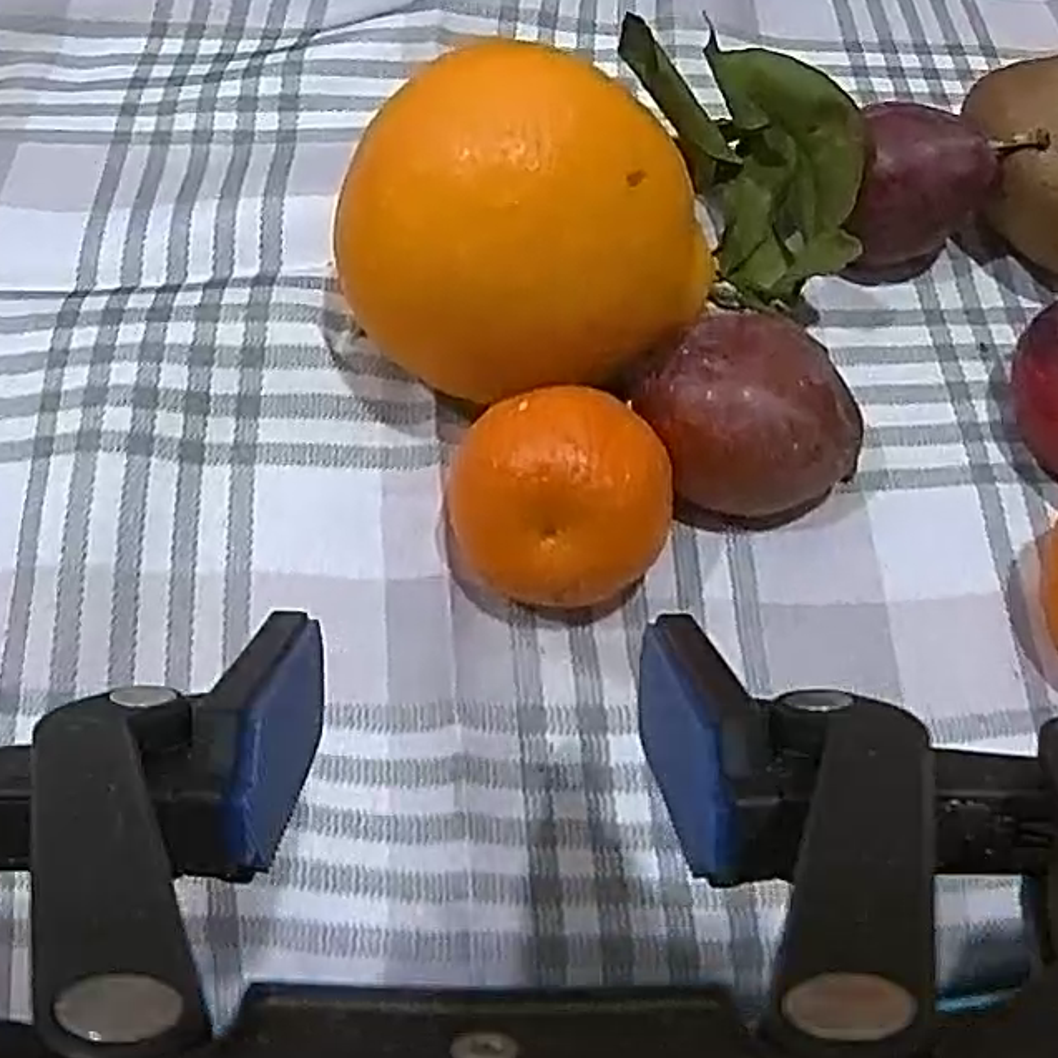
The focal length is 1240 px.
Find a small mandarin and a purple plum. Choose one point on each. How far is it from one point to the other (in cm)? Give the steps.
Small mandarin: pixel (560, 497), depth ≈ 20.7 cm
Purple plum: pixel (744, 411), depth ≈ 22.0 cm
Offset in the image plane ≈ 3.7 cm
Depth offset = 22.0 − 20.7 = 1.3 cm
Straight-line distance = √(offset in the image plane² + depth offset²) = √(3.7² + 1.3²) = 3.9 cm
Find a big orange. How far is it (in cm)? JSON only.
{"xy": [515, 218], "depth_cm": 21.2}
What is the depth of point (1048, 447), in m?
0.234
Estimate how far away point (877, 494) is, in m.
0.243
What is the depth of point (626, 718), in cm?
21.2
